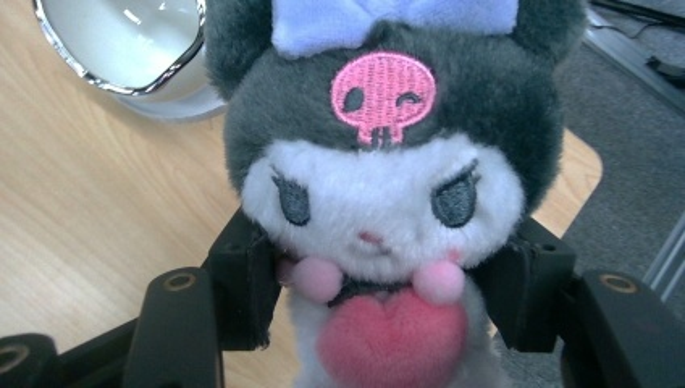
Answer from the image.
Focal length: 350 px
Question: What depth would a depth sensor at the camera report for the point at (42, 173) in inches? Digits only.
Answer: 12.4

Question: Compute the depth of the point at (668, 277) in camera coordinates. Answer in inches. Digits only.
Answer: 41.0

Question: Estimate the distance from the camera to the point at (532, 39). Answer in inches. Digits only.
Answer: 2.5

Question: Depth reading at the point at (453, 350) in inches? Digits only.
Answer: 2.8

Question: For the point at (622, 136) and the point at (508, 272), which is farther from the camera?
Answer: point at (622, 136)

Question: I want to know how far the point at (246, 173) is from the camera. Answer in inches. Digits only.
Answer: 3.0

